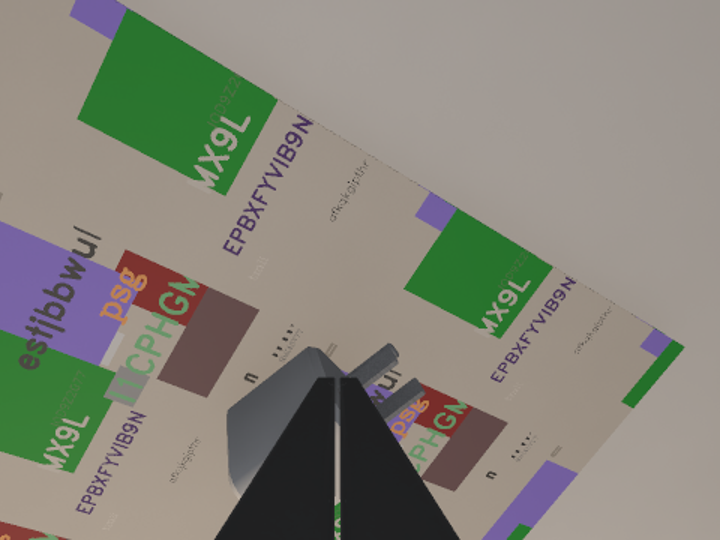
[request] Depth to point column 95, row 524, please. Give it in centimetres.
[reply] I'd say 16.8 cm.
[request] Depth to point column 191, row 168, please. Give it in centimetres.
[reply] I'd say 13.5 cm.
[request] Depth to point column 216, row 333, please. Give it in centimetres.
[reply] I'd say 15.3 cm.
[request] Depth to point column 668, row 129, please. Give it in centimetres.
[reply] I'd say 17.6 cm.
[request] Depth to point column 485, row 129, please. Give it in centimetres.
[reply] I'd say 16.1 cm.
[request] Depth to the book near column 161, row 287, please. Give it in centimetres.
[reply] I'd say 14.4 cm.
